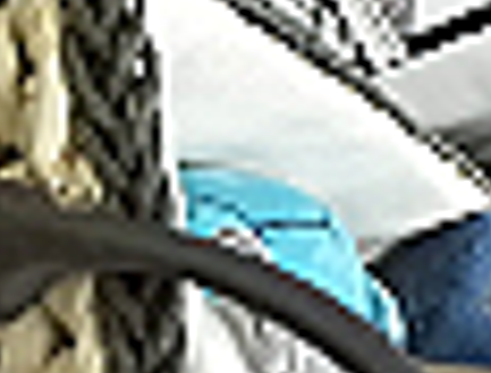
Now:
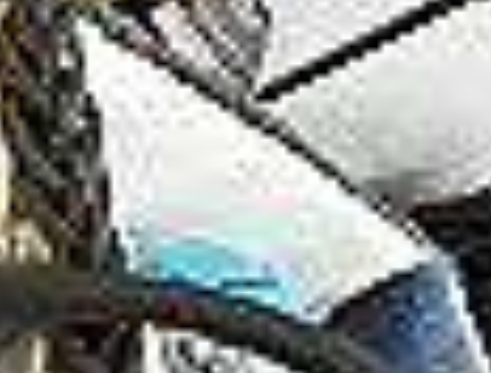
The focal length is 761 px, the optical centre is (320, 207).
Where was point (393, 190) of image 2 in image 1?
out of view
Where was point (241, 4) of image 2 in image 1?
out of view
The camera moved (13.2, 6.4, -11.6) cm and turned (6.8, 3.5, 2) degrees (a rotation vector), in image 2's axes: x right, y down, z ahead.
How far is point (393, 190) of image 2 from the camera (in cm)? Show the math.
Match in image 1: out of view, so can't triangulate
Estimated depth ≈ 209.3 cm
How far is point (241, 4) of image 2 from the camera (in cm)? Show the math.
Match in image 1: out of view, so can't triangulate
Estimated depth ≈ 106.0 cm
